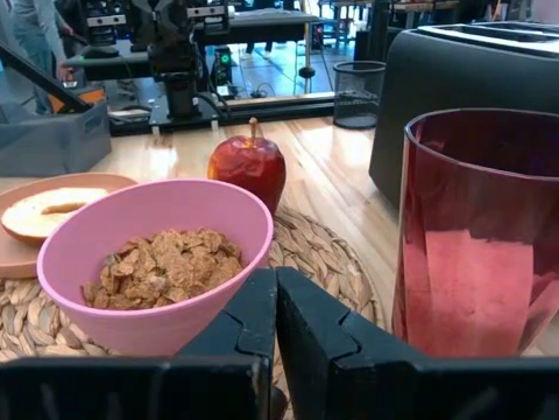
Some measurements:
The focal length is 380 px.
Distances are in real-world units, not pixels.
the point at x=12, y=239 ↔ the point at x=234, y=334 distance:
393 mm
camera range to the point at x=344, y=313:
76 mm
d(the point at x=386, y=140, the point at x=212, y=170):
185 mm
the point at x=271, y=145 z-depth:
368 mm
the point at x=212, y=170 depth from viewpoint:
353 mm
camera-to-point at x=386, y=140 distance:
405 mm
